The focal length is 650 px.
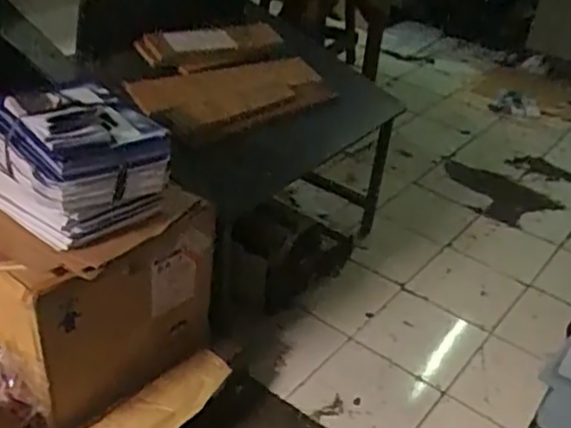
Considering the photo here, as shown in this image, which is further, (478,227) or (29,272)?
(478,227)

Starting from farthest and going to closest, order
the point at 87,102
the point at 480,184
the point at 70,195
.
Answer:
the point at 480,184 > the point at 87,102 > the point at 70,195

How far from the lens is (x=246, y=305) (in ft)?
6.125

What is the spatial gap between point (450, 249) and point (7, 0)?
5.374 feet

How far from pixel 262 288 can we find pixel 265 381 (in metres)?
0.281

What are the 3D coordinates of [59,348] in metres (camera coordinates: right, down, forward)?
(-0.419, 0.250, 1.194)

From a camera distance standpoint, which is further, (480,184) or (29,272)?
(480,184)

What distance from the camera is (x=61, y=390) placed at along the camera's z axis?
1.213m

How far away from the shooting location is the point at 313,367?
180.7cm

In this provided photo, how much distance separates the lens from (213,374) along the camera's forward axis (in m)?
1.540

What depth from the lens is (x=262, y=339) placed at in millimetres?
1871

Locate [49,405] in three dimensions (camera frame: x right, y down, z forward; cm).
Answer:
(-44.1, 36.0, 120.3)

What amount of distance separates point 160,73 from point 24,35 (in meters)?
0.382

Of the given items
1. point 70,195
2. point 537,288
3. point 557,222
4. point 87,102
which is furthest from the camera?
point 557,222

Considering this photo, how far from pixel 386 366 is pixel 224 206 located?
65.0cm

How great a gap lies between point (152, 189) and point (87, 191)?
11.9 centimetres

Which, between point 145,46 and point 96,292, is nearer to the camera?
point 96,292

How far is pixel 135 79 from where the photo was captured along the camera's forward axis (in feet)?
5.768

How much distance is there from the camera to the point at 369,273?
2.161m

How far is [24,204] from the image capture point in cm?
123.9

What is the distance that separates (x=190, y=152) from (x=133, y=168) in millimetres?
499

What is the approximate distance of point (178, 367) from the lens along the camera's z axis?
1.540 meters

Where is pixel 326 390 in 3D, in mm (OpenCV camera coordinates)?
(108, 469, 1707)
